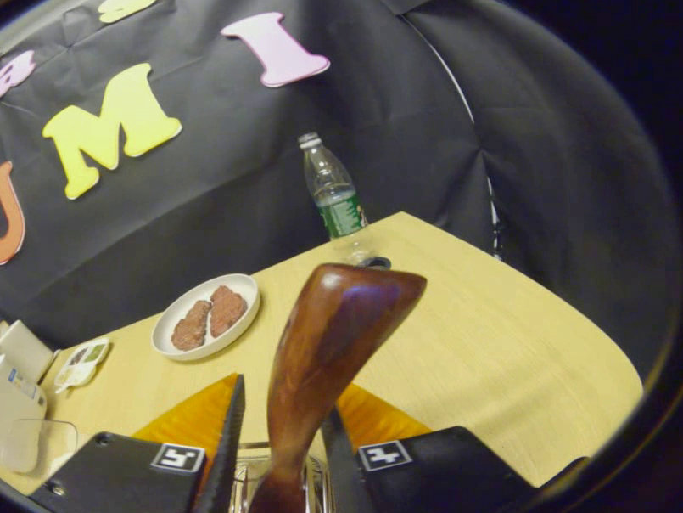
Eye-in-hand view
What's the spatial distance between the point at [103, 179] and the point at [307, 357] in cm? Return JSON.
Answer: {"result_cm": 67.6}
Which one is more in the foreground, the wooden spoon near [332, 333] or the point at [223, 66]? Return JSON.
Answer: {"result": "wooden spoon near [332, 333]"}
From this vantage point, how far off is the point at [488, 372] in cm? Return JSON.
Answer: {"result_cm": 19.7}
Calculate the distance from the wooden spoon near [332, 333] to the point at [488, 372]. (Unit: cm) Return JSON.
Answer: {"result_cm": 21.2}
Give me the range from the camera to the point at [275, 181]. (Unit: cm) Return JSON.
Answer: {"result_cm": 56.3}
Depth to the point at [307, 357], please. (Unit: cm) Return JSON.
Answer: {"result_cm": 7.0}
